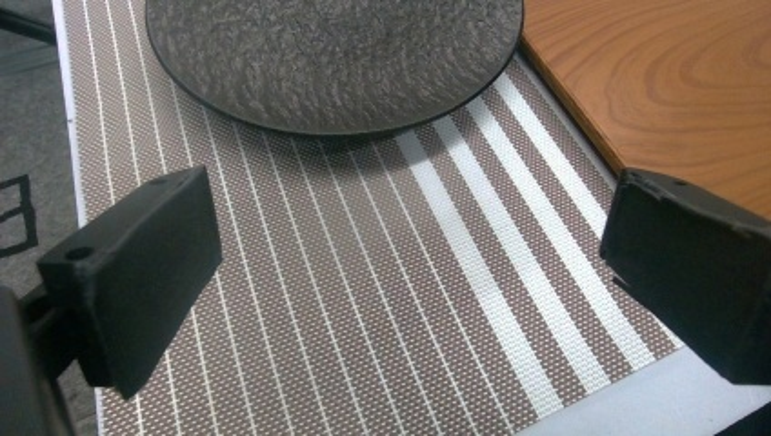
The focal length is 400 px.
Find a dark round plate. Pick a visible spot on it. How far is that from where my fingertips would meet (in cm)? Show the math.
Where the fingertips would meet: at (403, 201), depth ≈ 10.8 cm
Dark round plate: at (328, 68), depth ≈ 20.9 cm
Ahead = object depth - fingertip depth = 20.9 - 10.8 = 10.1 cm
Right of the fingertips ≈ -3.5 cm
Down from the fingertips ≈ -7.5 cm
Distance = √(ahead² + right² + down²) = √(10.1² + (-3.5)² + (-7.5)²) = 13.1 cm
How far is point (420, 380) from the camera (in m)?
0.153
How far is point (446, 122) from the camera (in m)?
0.211
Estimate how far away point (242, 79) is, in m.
0.198
